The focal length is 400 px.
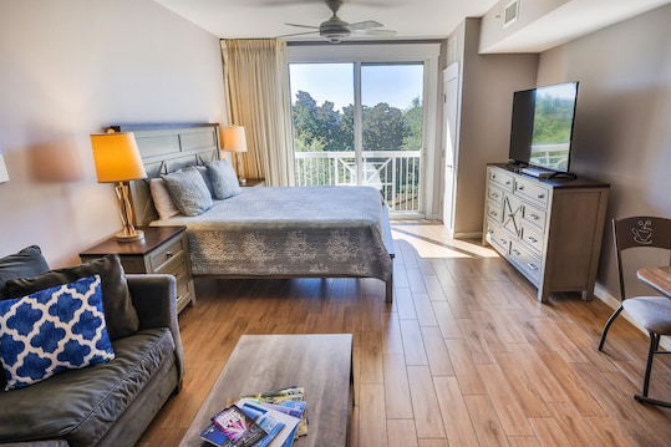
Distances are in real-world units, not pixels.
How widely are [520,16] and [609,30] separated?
0.69 meters

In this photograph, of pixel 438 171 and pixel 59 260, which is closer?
pixel 59 260

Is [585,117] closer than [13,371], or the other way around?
[13,371]

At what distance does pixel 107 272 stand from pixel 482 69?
14.0 feet

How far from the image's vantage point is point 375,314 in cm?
315

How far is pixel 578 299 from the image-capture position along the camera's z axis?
3.25 meters

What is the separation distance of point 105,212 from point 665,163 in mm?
3943

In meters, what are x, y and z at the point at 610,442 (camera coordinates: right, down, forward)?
(1.29, 1.03, 1.79)

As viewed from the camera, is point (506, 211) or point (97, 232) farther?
point (506, 211)

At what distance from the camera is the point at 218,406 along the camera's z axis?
1540 mm

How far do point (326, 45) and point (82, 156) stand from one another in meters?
3.69

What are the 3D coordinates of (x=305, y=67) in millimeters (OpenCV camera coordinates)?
(-407, -2180, 5812)

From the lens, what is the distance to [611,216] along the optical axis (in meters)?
3.16

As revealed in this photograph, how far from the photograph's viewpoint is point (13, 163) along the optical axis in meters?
2.33

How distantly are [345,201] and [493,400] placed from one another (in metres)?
2.31

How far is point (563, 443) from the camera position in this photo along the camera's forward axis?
180 centimetres

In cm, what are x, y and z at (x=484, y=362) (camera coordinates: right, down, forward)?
(93, 87, 245)

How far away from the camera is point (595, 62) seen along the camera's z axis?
335cm

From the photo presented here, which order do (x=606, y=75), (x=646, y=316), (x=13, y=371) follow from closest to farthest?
(x=13, y=371)
(x=646, y=316)
(x=606, y=75)

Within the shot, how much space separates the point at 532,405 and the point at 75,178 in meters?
3.13

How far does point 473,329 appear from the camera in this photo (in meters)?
2.86

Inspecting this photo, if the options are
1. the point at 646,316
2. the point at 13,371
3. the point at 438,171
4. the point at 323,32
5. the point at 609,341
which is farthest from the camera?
the point at 438,171

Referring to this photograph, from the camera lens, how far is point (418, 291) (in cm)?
352
